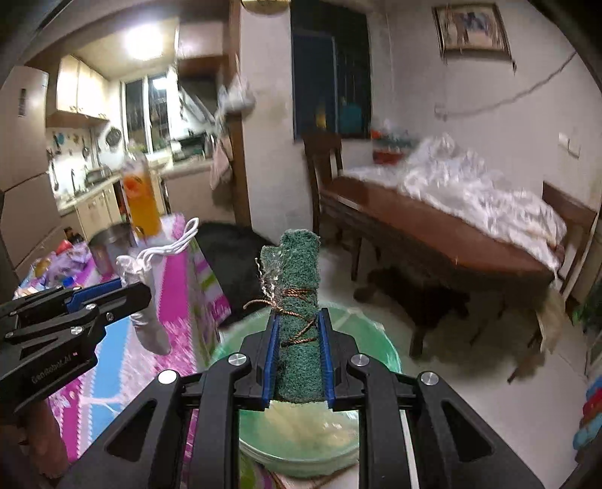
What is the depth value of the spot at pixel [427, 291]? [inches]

approx. 41.5 in

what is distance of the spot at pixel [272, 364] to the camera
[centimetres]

approx. 8.0 cm

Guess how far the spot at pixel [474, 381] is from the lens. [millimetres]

approx. 784 mm

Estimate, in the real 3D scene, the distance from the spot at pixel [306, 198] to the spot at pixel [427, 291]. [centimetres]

approx. 111.8 cm

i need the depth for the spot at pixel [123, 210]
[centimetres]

approx. 238.1 cm

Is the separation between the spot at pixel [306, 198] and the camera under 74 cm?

no

